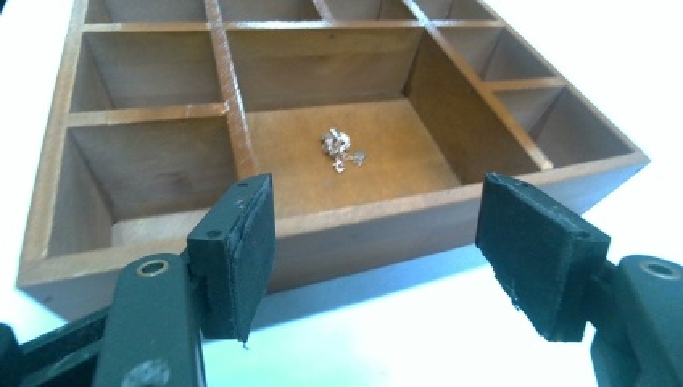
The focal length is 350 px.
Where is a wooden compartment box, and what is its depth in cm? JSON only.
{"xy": [206, 86], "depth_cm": 20.0}
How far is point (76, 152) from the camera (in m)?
0.13
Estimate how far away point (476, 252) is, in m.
0.18
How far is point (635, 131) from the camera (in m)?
0.28
